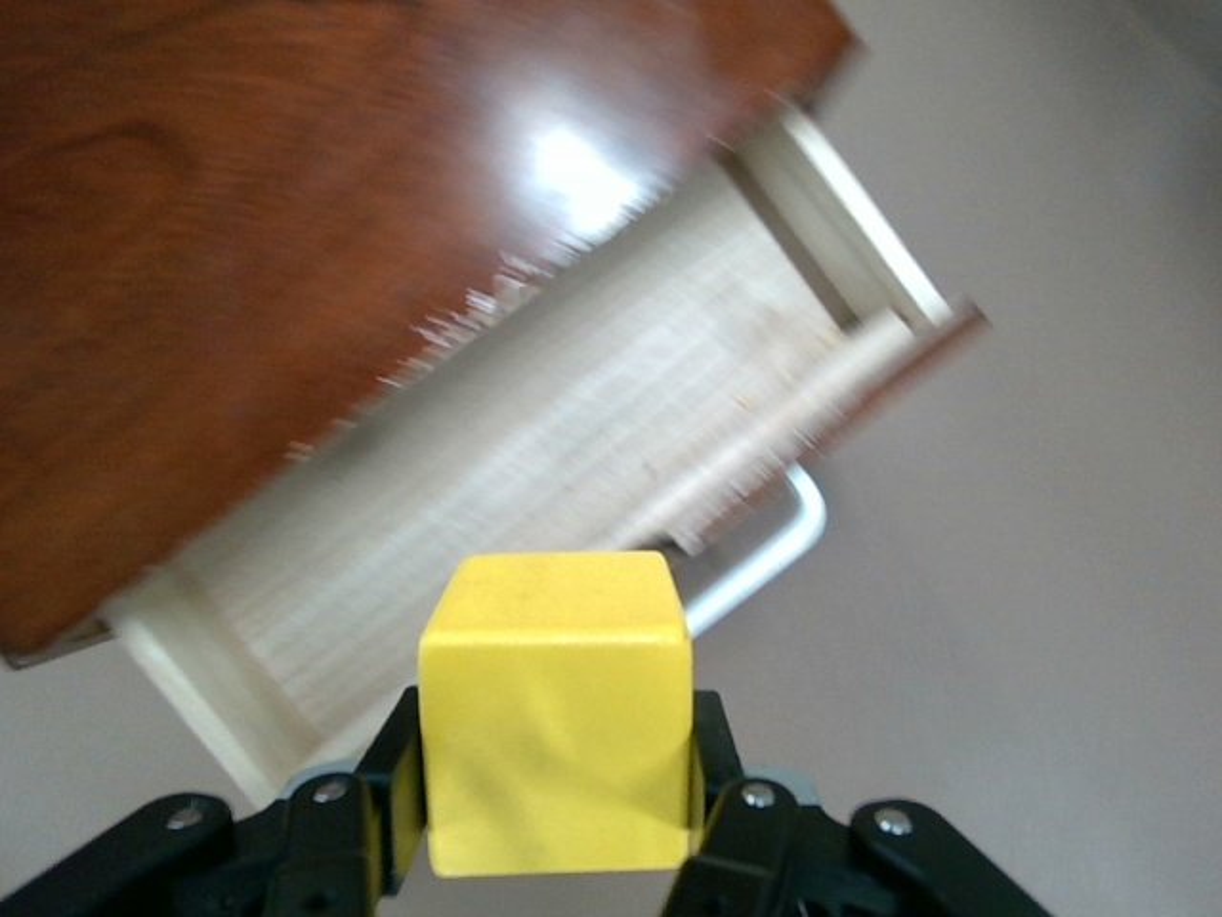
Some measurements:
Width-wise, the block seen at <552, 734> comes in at 5.0 centimeters.
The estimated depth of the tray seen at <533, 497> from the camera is 32.1 centimeters.
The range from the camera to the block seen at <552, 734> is 13.6 centimeters.
